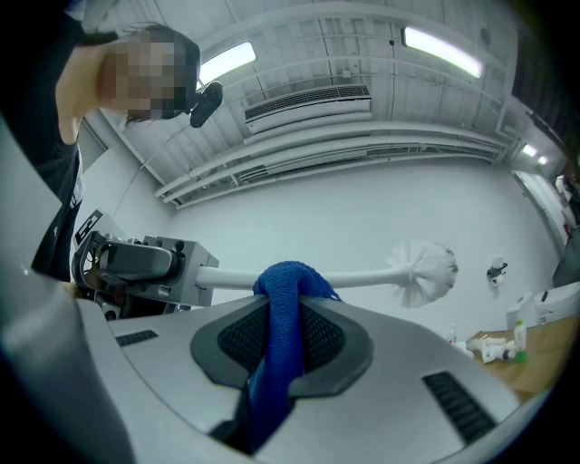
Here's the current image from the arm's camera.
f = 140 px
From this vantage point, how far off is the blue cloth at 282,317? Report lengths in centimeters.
Estimated at 8.8 centimeters.
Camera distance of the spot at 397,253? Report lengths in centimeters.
That's 85.9 centimeters.
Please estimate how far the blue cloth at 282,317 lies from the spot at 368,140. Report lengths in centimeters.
Approximately 167.5 centimeters.
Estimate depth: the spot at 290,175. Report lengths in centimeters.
Close to 156.0 centimeters.
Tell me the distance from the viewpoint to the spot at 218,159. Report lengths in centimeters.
140.2 centimeters.
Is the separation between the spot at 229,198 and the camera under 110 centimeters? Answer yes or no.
no
